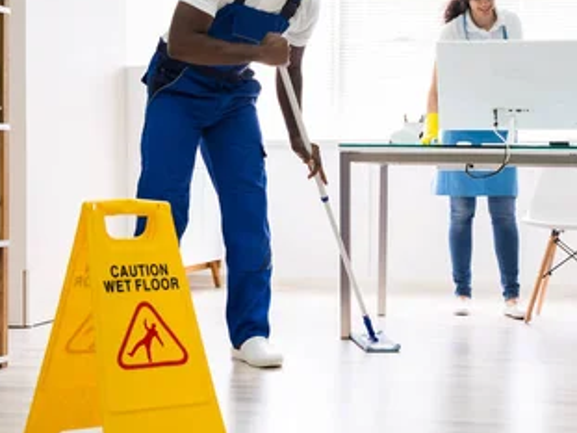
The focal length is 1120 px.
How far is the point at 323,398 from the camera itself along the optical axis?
2730 mm

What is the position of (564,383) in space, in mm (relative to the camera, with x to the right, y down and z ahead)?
(742, 449, 2965)

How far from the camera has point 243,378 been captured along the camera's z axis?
3.03 metres

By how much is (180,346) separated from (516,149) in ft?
5.58

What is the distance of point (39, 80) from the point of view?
405 cm

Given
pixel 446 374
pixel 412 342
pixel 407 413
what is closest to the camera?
pixel 407 413

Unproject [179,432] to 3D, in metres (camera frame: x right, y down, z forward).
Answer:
(-0.20, 0.39, 2.05)

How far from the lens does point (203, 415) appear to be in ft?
6.80

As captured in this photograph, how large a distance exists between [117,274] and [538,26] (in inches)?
160

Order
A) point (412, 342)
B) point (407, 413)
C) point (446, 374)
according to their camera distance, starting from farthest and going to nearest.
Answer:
point (412, 342) → point (446, 374) → point (407, 413)

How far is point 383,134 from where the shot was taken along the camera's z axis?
19.2ft

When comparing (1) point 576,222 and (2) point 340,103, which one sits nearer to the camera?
(1) point 576,222

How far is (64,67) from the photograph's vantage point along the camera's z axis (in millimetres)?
4256

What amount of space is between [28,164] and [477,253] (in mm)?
2463

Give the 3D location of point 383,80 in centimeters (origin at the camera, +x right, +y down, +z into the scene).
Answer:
(50, -71, 586)

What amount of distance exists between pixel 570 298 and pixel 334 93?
1693 millimetres

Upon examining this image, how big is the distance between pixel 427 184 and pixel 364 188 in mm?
318

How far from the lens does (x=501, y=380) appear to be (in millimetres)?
3017

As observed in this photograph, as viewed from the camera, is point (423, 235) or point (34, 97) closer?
point (34, 97)

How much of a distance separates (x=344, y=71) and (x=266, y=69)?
42 centimetres

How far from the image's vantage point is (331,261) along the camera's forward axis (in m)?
5.74

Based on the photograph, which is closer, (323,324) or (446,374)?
(446,374)

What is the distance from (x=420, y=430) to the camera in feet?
7.85
